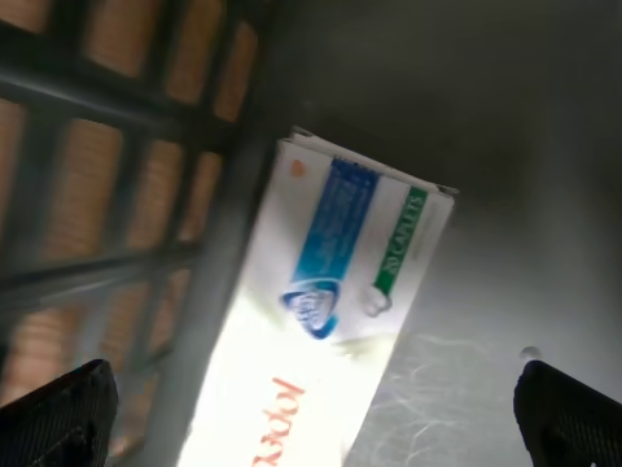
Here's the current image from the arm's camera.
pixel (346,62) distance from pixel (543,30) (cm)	7.7
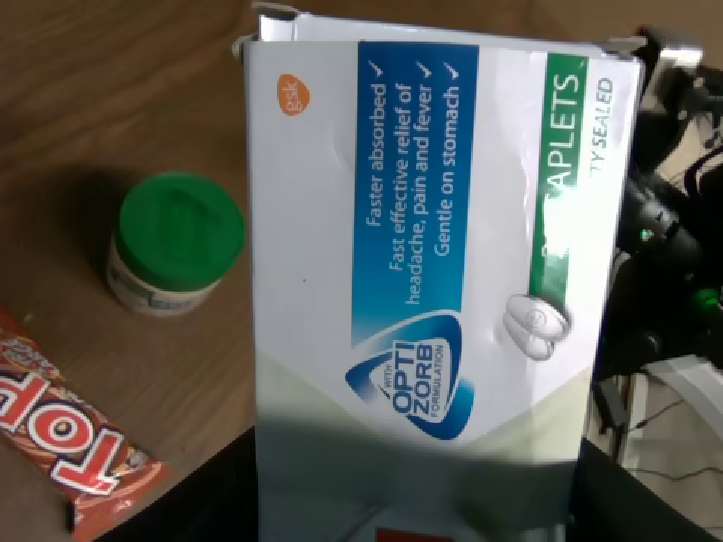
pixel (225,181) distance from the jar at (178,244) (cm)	13.1
